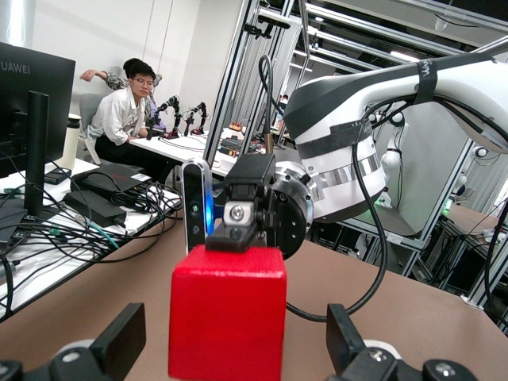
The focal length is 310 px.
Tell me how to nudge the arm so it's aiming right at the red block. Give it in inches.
Left 0.2 inches, up 0.3 inches
